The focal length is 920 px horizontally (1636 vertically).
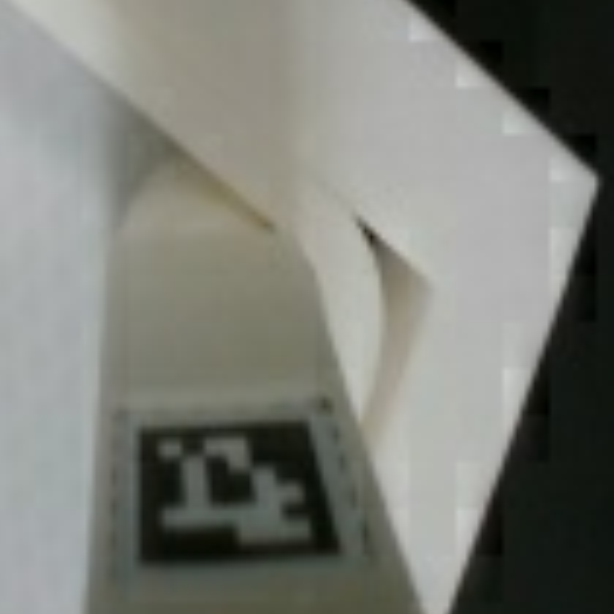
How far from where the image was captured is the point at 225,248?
15.0cm

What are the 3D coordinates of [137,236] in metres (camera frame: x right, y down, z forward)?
(-0.029, -0.007, 0.154)

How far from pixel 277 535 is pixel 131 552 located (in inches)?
0.51

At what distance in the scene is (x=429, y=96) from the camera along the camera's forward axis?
153mm

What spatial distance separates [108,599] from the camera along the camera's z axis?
0.073 meters

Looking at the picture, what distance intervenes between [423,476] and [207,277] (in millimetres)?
58

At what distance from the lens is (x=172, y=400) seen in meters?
0.096

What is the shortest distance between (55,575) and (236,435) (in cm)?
10.5

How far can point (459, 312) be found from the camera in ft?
0.526

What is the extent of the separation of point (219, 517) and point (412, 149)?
0.264 feet

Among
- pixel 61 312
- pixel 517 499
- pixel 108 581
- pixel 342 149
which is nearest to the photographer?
pixel 108 581

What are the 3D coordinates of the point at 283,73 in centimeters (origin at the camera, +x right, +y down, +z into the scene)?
(-0.4, -2.1, 14.9)

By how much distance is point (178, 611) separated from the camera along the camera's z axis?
0.240 feet

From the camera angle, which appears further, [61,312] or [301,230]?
[61,312]

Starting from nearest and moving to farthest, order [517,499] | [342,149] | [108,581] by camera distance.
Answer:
1. [108,581]
2. [342,149]
3. [517,499]

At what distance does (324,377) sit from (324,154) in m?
0.053

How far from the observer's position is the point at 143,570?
7.6cm

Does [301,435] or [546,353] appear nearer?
[301,435]

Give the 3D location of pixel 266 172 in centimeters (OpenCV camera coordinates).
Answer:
(-0.7, -1.2, 15.1)

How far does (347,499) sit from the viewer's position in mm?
86

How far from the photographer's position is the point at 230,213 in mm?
158

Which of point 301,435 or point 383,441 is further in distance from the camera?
point 383,441
